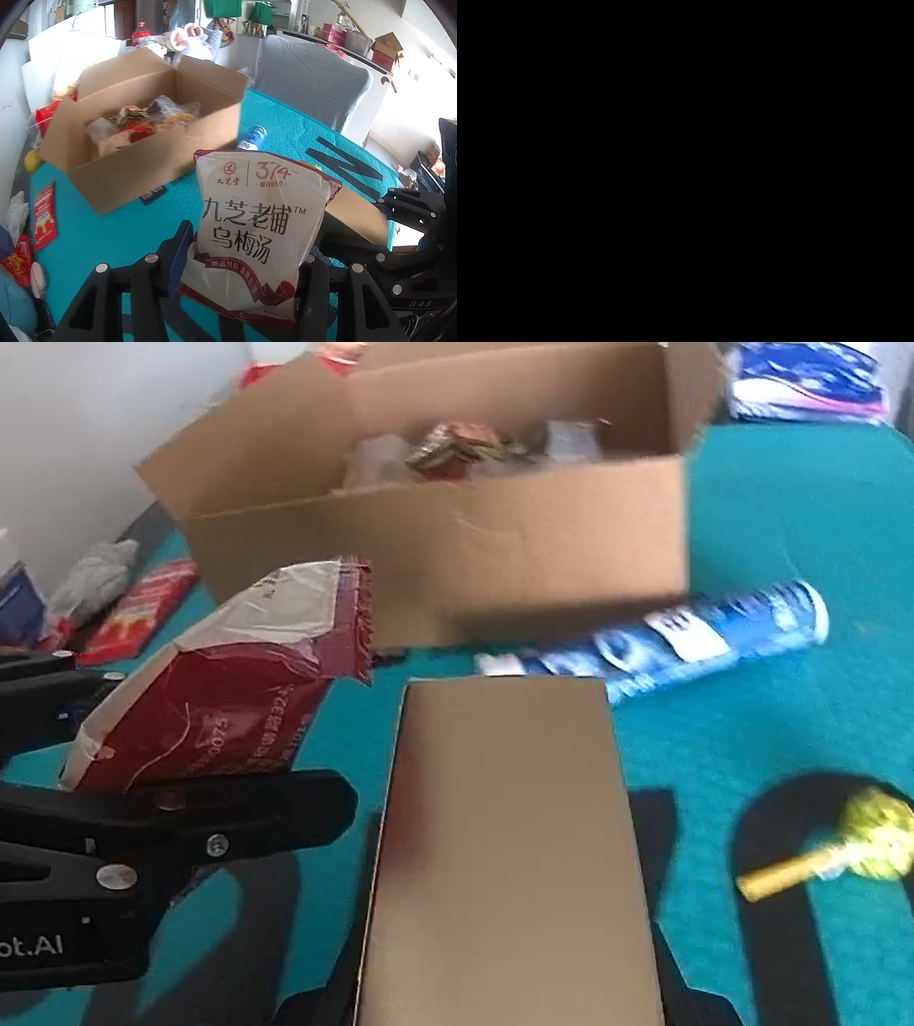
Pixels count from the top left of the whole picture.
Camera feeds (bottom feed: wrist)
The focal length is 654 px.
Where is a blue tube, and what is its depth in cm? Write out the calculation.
Pixel: (669, 648)
Edges: (646, 618), (662, 687)
Apparent size = √((662 - 646)² + (687 - 618)²) = 71 px
Real size ≈ 2.7 cm
Depth = focal length · real size / apparent size = 654 · 2.7 / 71 = 24.9 cm
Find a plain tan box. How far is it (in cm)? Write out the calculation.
Pixel: (512, 922)
Edges: (362, 936), (654, 936)
Apparent size = 654 - 362 = 292 px
Real size ≈ 4.5 cm
Depth = focal length · real size / apparent size = 654 · 4.5 / 292 = 10.1 cm
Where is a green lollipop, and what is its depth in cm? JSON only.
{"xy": [872, 838], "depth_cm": 17.5}
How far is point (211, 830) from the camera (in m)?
0.12
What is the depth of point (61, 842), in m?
0.10
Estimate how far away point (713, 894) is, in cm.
19.2
